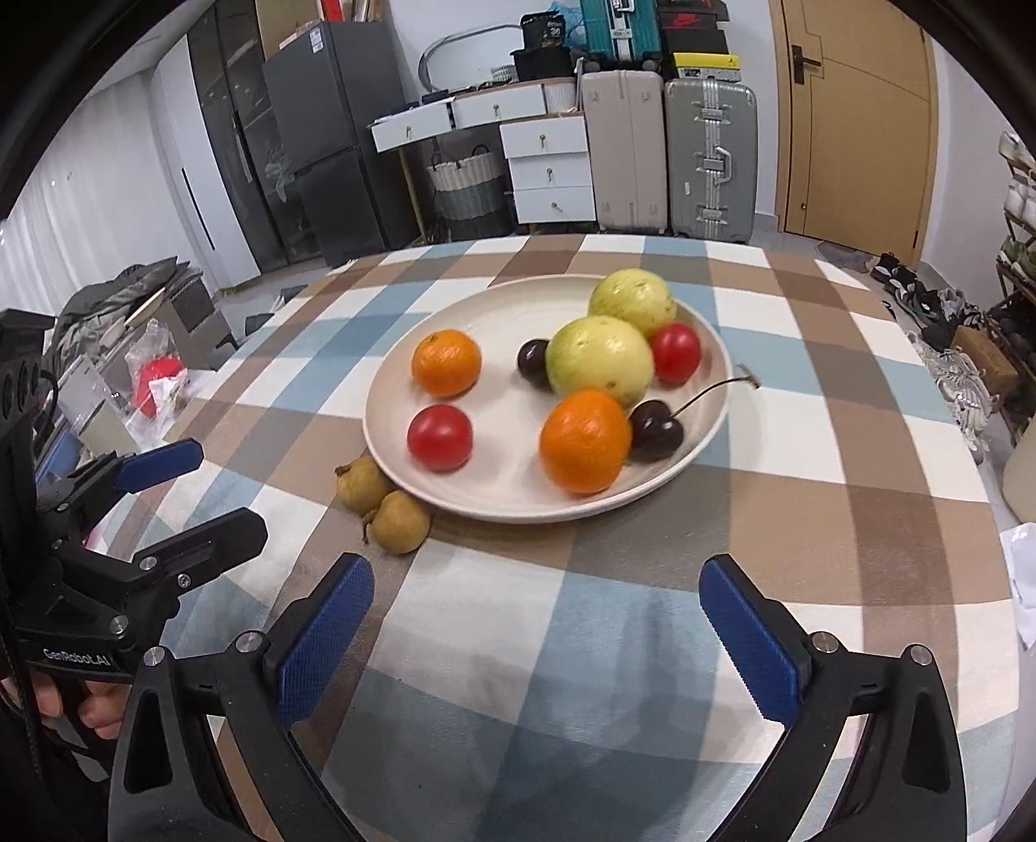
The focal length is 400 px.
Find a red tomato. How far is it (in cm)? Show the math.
Position in the image: (440, 436)
Endpoints: (440, 404), (440, 471)
Span in pixels = 471 - 404 = 67 px
Actual span ~ 3.5 cm
Distance = focal length * actual span / span in pixels = 400 * 3.5 / 67 = 20.9 cm
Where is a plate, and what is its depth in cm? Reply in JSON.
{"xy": [505, 486], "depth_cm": 20.1}
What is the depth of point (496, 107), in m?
1.269
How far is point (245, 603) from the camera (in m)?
0.174
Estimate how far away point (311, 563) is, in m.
0.189
